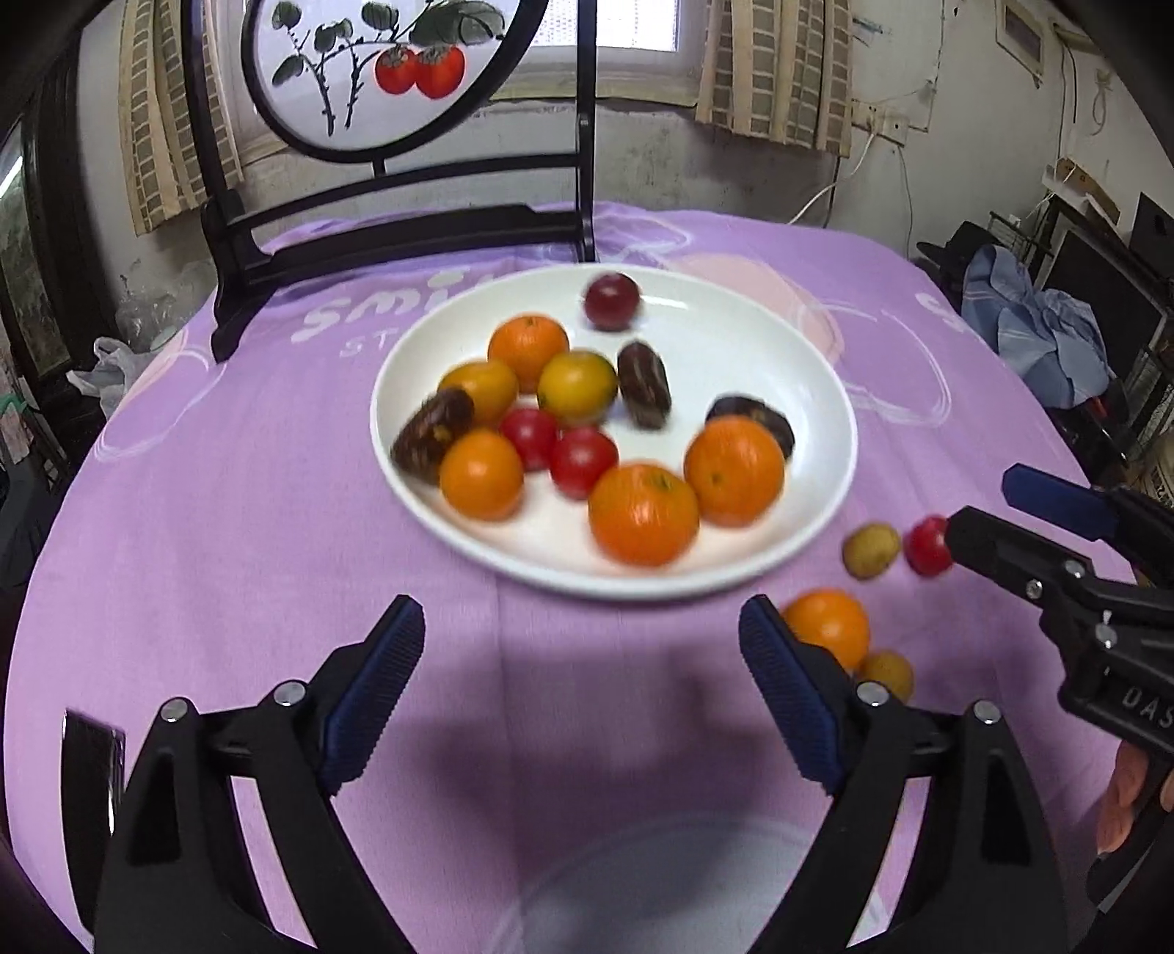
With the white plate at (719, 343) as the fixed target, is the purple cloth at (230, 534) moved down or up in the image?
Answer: up
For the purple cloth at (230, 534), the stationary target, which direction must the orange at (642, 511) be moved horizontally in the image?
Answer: left
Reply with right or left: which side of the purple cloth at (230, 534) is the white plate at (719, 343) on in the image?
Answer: right
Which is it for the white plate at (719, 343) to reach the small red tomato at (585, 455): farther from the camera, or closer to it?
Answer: closer
